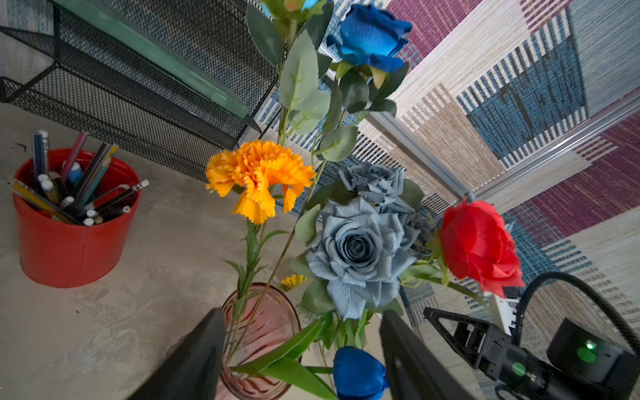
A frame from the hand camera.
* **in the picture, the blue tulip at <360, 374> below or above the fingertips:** Below.
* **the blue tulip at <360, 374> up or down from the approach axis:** Down.
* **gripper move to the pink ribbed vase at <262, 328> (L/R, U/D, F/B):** Left 55 mm, then down 161 mm, then forward 105 mm.
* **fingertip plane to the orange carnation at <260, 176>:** 65 mm.
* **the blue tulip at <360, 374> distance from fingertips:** 118 mm.
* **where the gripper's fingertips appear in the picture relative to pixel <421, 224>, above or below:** Below.
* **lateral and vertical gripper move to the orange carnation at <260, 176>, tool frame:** Left 31 mm, then up 35 mm.
